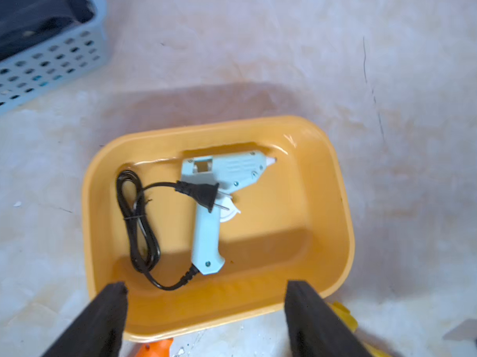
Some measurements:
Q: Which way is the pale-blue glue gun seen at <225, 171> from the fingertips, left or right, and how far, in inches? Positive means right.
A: +0.9
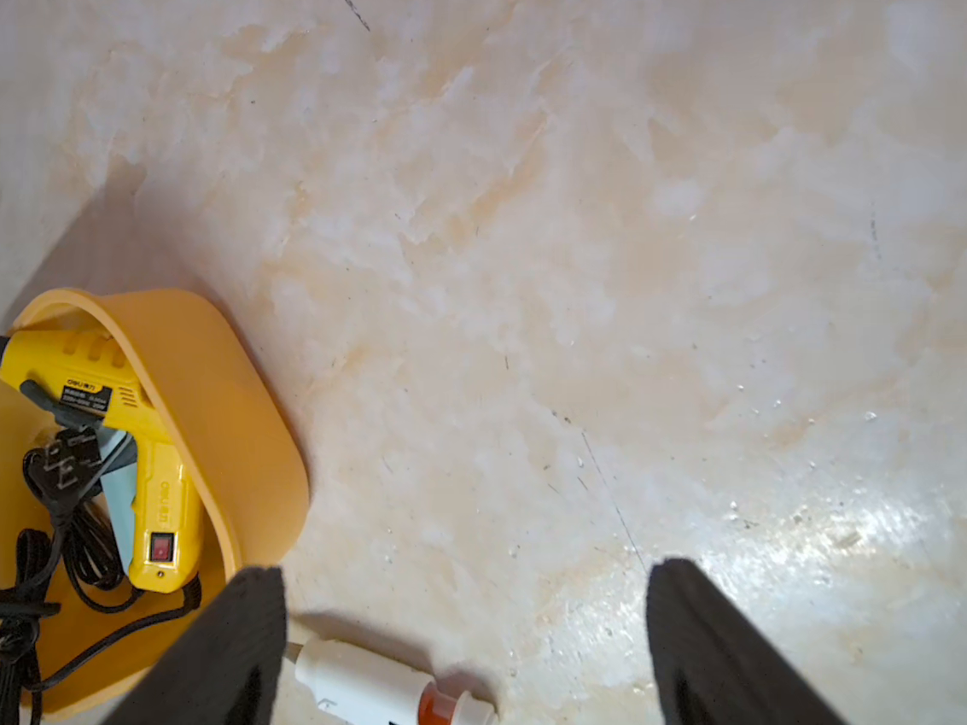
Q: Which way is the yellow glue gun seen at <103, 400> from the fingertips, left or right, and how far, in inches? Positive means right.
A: -6.5
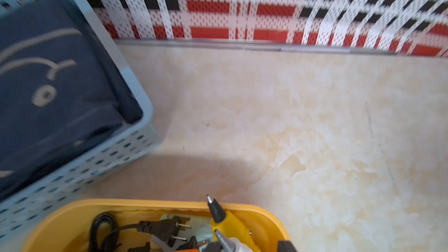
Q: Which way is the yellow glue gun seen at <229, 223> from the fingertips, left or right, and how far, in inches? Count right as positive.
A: -0.6
